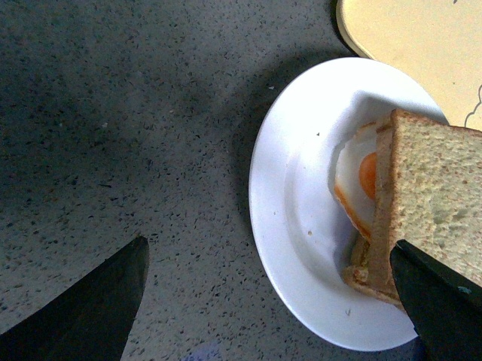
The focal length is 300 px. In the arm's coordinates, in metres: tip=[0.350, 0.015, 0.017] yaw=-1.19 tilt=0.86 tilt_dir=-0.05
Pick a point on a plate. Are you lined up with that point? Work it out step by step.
Plate: at (303, 232)
Going straight down, the gripper lands at: (185, 250)
Offset right in the image ~ 0.082 m
Offset up in the image ~ 0.014 m
Image right, in the arm's axes = (cos(yaw), sin(yaw)) = (cos(-1.19), sin(-1.19)) = (0.372, -0.928)
Image up, in the arm's axes = (-sin(yaw), cos(yaw)) = (0.928, 0.372)
Move = offset right * image right + offset up * image up = 0.082 * (0.372, -0.928) + 0.014 * (0.928, 0.372) = (0.043, -0.071) m
New position = tip + move = (0.350, 0.015) + (0.043, -0.071) = (0.393, -0.056) m
Length of the move = sqrt(0.043**2 + (-0.071)**2) = 0.083 m
Lined up (within 0.02 m)? 0.083 >= 0.02, so no
